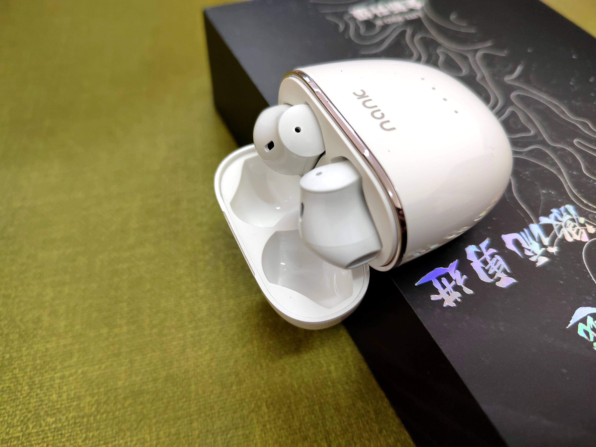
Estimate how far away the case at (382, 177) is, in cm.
9.7
